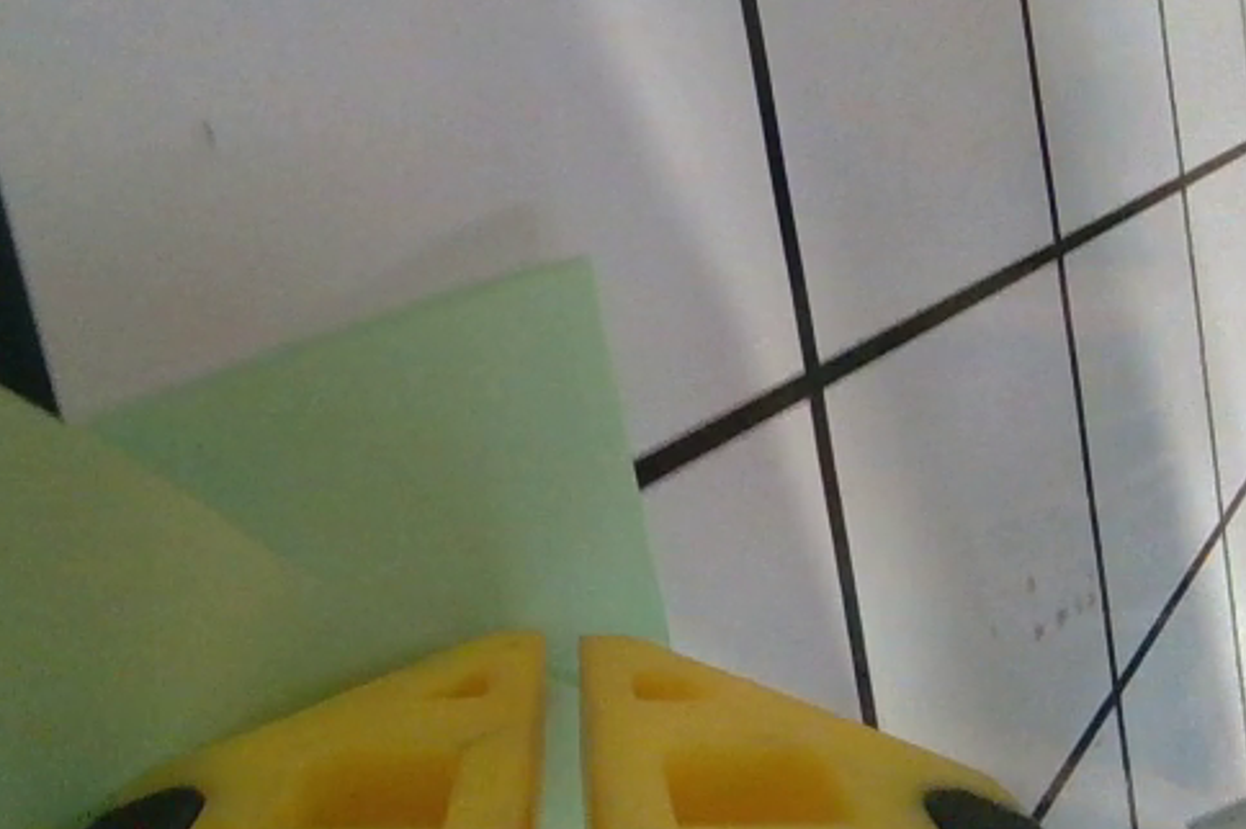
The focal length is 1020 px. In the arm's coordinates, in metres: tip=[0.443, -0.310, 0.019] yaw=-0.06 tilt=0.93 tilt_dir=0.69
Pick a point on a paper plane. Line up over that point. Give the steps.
Paper plane: pixel (366, 462)
Going straight down, the gripper lands at: (491, 667)
Error right in the picture ≈ -0.017 m
Error up in the picture ≈ 0.020 m
Picture right, in the arm's axes = (cos(yaw), sin(yaw)) = (cos(-0.06), sin(-0.06)) = (0.998, -0.060)
Picture up, in the arm's axes = (-sin(yaw), cos(yaw)) = (0.060, 0.998)
Move = error right · picture right + error up · picture up = -0.017 · (0.998, -0.060) + 0.020 · (0.060, 0.998) = (-0.016, 0.021) m
Goal = tip + move = (0.443, -0.310) + (-0.016, 0.021) = (0.427, -0.289) m
Length of the move = √((-0.016)² + 0.021²) = 0.026 m
Already lined up (within 0.02 m)? 0.026 ≥ 0.02, so no
